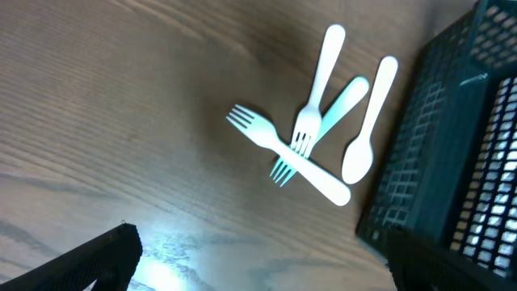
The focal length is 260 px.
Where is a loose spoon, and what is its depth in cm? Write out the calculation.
Position in the image: (367, 121)
Edge pixels: (349, 183), (392, 57)
Size in pixels = sqrt((392 - 349)^2 + (183 - 57)^2) = 133 px
Real size: about 16.1 cm
Depth = focal length * real size / size in pixels = 260 * 16.1 / 133 = 31.5 cm
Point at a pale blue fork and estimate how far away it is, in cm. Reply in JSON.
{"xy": [343, 102], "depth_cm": 29.8}
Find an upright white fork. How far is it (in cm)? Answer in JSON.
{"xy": [318, 81], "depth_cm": 29.6}
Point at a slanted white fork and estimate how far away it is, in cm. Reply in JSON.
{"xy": [282, 153], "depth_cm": 28.0}
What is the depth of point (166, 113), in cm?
26.5
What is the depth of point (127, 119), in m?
0.258
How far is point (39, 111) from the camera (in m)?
0.245
